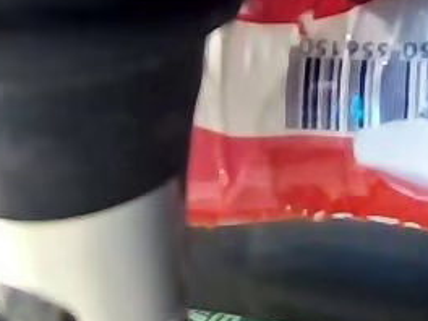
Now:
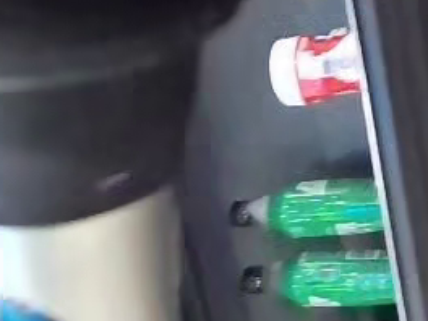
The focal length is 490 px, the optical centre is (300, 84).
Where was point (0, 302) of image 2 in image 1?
on the gripper
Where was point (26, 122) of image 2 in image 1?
on the gripper
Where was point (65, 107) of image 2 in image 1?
on the gripper
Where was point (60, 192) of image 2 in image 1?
on the gripper
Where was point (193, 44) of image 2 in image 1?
on the gripper
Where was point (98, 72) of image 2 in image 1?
on the gripper
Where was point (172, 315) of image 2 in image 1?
on the gripper
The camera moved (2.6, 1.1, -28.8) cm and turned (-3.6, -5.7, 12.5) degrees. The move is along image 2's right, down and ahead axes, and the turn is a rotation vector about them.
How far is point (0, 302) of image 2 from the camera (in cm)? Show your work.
Match in image 1: it moves with the camera, so can't triangulate
Depth ≈ 8.7 cm
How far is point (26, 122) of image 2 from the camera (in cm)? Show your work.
Match in image 1: it moves with the camera, so can't triangulate
Depth ≈ 6.5 cm
